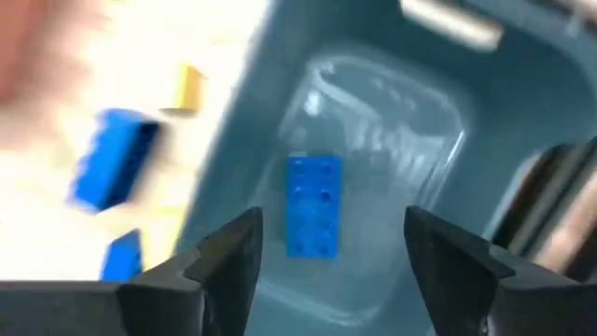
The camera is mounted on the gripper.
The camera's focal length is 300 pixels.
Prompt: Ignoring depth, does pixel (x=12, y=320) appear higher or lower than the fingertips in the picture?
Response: Lower.

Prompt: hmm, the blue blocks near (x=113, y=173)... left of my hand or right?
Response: Left.

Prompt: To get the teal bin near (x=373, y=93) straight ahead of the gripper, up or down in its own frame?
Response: Up.

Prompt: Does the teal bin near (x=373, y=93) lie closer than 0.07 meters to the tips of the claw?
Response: Nope.

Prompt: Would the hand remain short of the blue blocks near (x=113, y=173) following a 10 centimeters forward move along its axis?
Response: Nope.

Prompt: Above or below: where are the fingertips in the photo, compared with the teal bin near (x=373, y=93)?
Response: Below.

